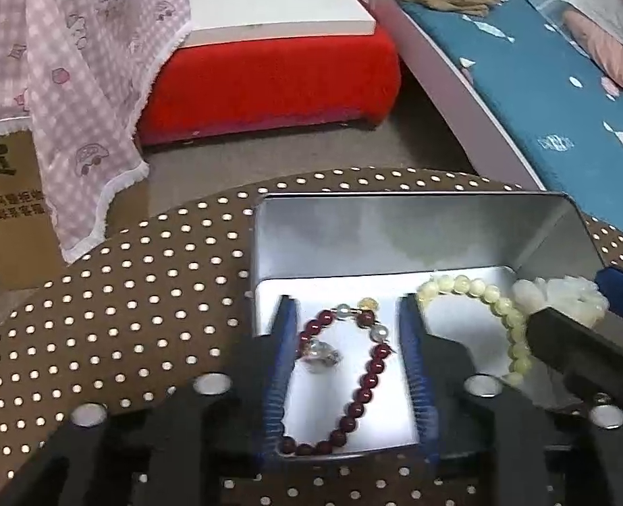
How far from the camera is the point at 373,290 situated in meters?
0.207

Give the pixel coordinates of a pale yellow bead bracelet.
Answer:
(494, 300)

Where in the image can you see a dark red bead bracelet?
[363, 384]

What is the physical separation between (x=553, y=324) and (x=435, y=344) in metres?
0.046

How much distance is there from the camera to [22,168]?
617 mm

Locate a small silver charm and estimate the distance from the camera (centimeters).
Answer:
[319,353], 18.5 centimeters

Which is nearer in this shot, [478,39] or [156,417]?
[156,417]

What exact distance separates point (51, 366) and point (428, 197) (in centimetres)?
19.2

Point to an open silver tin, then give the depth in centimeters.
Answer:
(402,229), 17.5 centimeters

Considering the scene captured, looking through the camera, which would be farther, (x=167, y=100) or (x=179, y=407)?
(x=167, y=100)

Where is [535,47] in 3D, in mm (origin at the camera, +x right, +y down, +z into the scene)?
(644, -584, 972)

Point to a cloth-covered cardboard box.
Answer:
[5,34]

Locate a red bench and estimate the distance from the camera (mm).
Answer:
[268,75], 1037 mm

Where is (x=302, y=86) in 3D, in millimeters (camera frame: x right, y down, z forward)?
(-32, -461, 1095)

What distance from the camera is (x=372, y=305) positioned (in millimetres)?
200

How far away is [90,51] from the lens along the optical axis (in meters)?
0.520

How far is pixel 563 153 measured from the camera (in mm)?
724

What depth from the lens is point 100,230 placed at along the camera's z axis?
63.9 centimetres

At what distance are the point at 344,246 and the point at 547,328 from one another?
94 millimetres

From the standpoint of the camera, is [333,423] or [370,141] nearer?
[333,423]

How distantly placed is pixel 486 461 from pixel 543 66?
46.02 inches

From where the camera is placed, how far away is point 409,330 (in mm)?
106

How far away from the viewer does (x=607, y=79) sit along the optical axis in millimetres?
947
